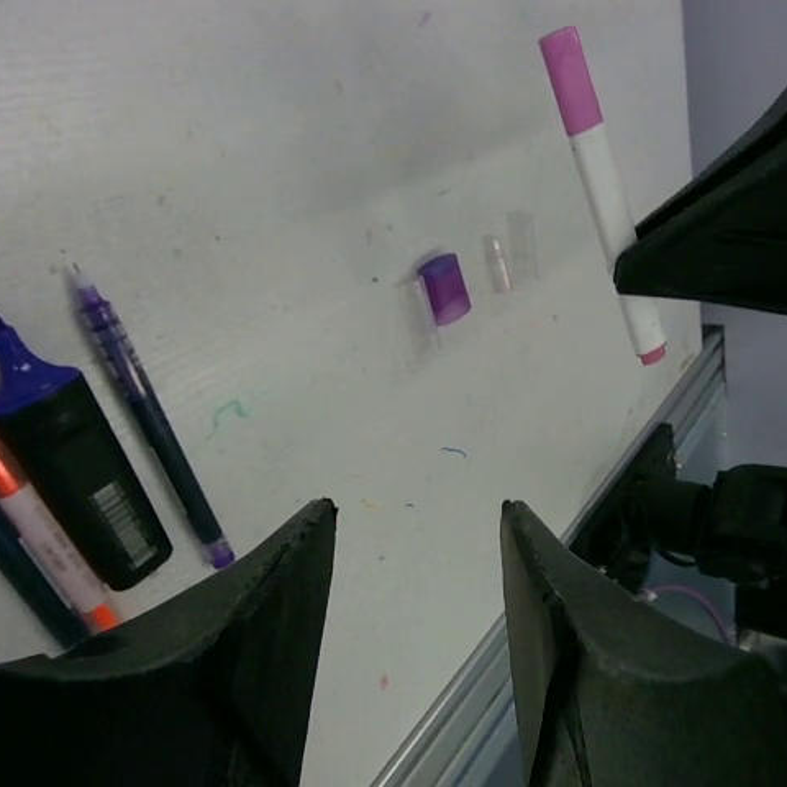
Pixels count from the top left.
How far in front of the tool tip does the stubby black highlighter near 66,451 sit along the gripper's pointing direction, ignoring sideways offset? It may not be in the frame, in which case answer "missing".
Answer:
Approx. 3.5 cm.
